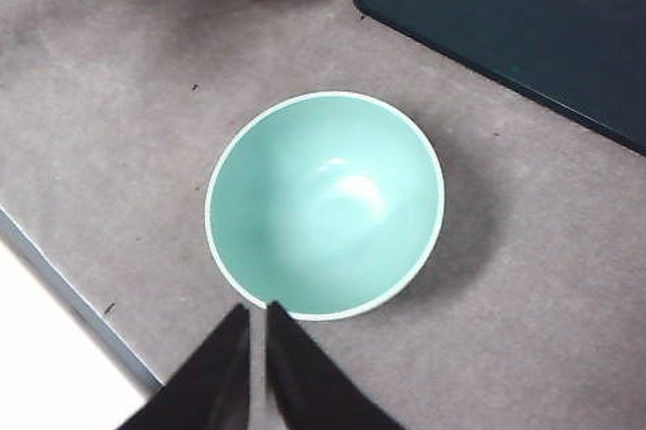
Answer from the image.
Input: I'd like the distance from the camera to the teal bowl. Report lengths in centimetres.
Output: 35.5 cm
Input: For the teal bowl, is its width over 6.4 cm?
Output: yes
